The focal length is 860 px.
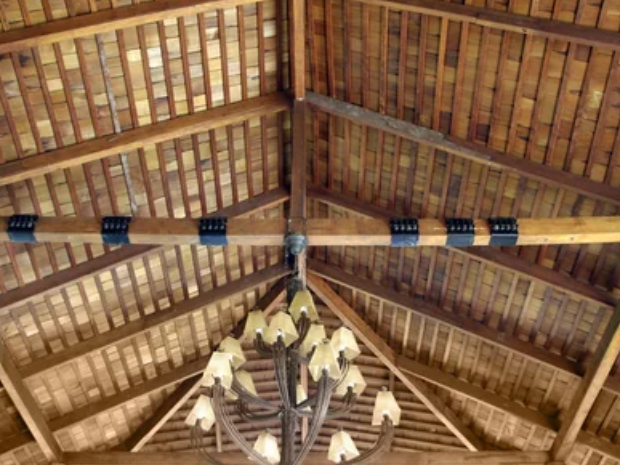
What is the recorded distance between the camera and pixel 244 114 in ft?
28.0

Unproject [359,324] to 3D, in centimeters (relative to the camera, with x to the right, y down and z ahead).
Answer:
(62, 114, 1076)

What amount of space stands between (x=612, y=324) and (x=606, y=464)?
2735 mm

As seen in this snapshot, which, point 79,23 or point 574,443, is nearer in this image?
point 79,23

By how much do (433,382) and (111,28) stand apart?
19.3ft

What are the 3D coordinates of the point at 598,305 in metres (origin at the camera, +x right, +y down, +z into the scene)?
(2.87, 0.72, 8.58)

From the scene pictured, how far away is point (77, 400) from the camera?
10.4m

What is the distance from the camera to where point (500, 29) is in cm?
719

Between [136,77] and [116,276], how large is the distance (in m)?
2.46

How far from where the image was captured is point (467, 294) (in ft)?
31.7

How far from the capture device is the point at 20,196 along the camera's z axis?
26.7 feet

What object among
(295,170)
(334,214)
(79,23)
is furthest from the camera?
(334,214)

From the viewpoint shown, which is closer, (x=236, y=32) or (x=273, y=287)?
(x=236, y=32)

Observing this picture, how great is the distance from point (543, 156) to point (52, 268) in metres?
5.01

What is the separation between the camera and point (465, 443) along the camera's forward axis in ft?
35.9

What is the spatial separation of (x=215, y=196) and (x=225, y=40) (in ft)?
6.33

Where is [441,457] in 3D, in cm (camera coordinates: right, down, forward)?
(154, 264, 1019)

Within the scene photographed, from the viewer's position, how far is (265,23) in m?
8.18

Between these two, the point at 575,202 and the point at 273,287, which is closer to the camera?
the point at 575,202

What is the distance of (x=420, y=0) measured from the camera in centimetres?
735

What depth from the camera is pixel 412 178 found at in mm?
8918

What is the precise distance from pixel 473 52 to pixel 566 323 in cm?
323

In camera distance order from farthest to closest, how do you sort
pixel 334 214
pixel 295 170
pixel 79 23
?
1. pixel 334 214
2. pixel 295 170
3. pixel 79 23
